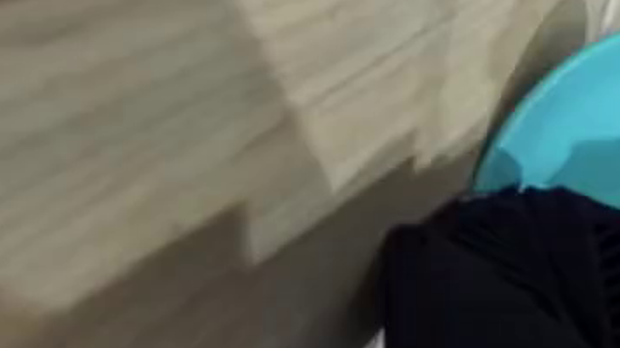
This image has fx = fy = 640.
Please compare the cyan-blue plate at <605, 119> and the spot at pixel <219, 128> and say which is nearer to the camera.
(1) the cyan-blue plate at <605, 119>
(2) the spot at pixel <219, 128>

2

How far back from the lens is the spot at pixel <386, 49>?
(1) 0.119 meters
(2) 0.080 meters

1

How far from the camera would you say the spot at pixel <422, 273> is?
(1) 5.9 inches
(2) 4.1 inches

1

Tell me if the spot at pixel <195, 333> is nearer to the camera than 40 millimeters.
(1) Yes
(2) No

2

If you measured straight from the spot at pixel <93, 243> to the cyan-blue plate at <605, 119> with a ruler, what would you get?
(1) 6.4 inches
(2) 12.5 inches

1

